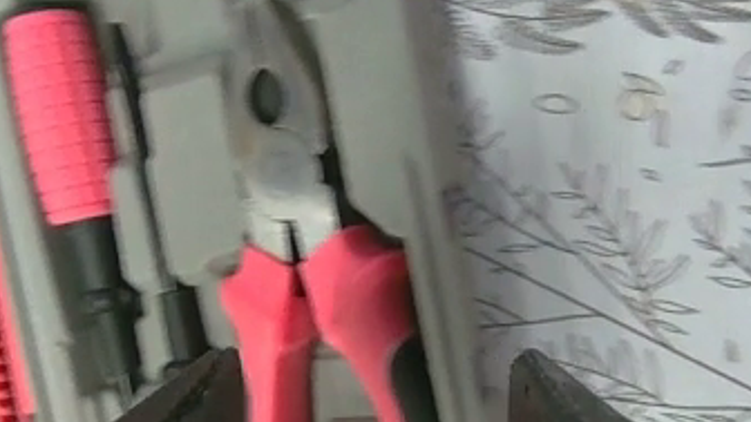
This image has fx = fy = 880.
Measured along the approach axis, the fingertips are short of the pliers by 3.6cm.
I need to move sideways to line up with the pliers, and the move is 1.2cm to the left.
